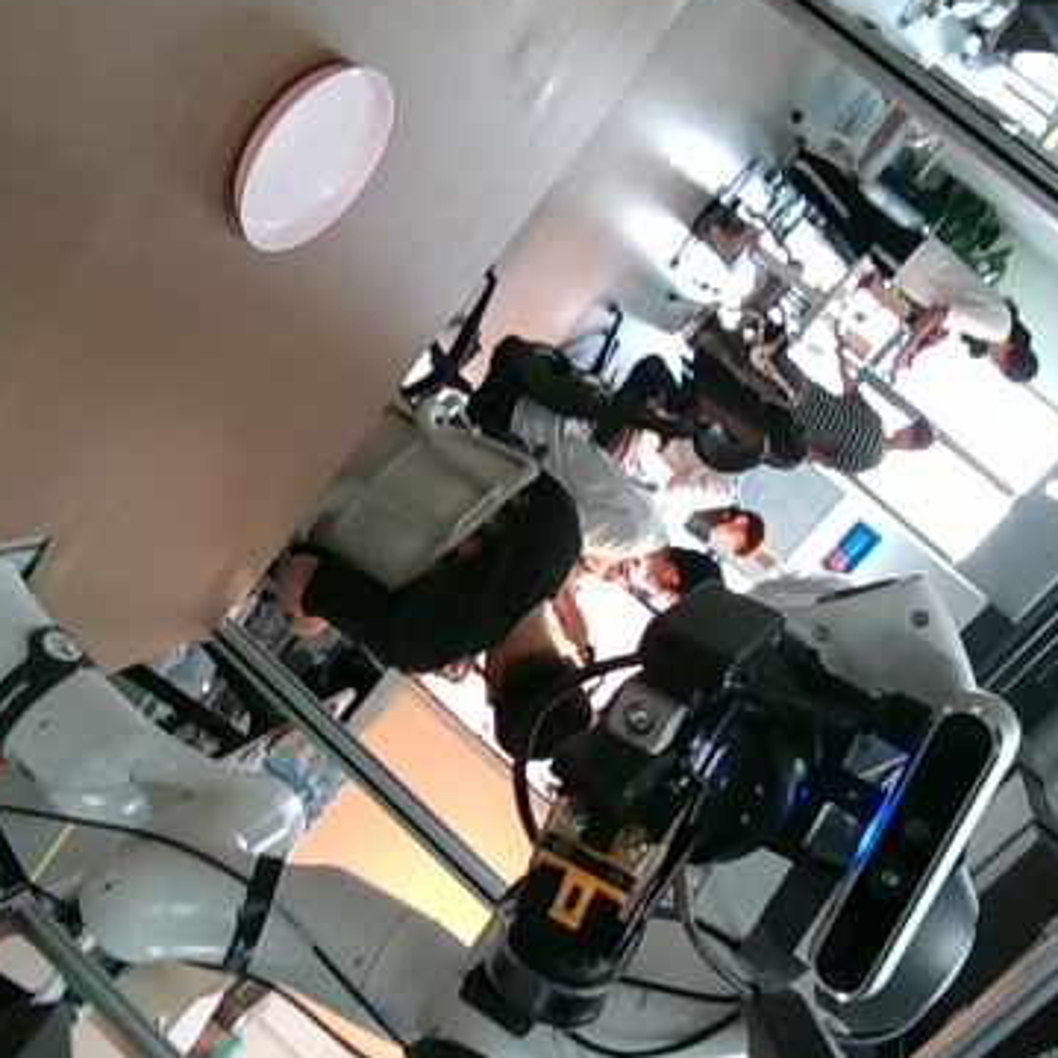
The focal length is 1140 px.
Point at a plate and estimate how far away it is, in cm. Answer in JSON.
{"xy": [315, 145], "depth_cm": 98.3}
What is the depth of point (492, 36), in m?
1.115
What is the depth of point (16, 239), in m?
0.789
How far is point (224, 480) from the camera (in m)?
1.364
